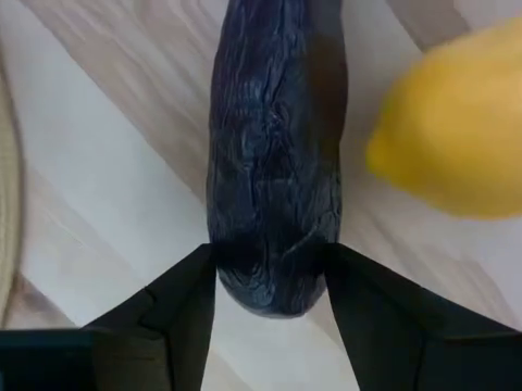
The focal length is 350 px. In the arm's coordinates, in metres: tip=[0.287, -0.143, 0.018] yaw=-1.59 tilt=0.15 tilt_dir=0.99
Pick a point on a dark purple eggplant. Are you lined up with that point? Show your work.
Dark purple eggplant: pixel (280, 71)
Going straight down, the gripper lands at: (270, 260)
Gap right in the picture ≈ 0.001 m
Gap up in the picture ≈ 0.054 m
Picture right, in the arm's axes = (cos(yaw), sin(yaw)) = (cos(-1.59), sin(-1.59)) = (-0.019, -1.000)
Picture up, in the arm's axes = (-sin(yaw), cos(yaw)) = (1.000, -0.019)
Move = gap right * picture right + gap up * picture up = 0.001 * (-0.019, -1.000) + 0.054 * (1.000, -0.019) = (0.054, -0.002) m
New position = tip + move = (0.287, -0.143) + (0.054, -0.002) = (0.341, -0.145) m
Distance to move = sqrt(0.054^2 + (-0.002)^2) = 0.054 m
Lined up (within 0.02 m)? 0.054 >= 0.02, so no
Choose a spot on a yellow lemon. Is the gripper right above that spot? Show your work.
Yellow lemon: pixel (475, 146)
Going straight down, the gripper lands at: (270, 260)
Gap right in the picture ≈ 0.048 m
Gap up in the picture ≈ 0.037 m
Picture right, in the arm's axes = (cos(yaw), sin(yaw)) = (cos(-1.59), sin(-1.59)) = (-0.019, -1.000)
Picture up, in the arm's axes = (-sin(yaw), cos(yaw)) = (1.000, -0.019)
Move = gap right * picture right + gap up * picture up = 0.048 * (-0.019, -1.000) + 0.037 * (1.000, -0.019) = (0.036, -0.049) m
New position = tip + move = (0.287, -0.143) + (0.036, -0.049) = (0.323, -0.192) m
Distance to move = sqrt(0.036^2 + (-0.049)^2) = 0.061 m
Lined up (within 0.02 m)? 0.061 >= 0.02, so no
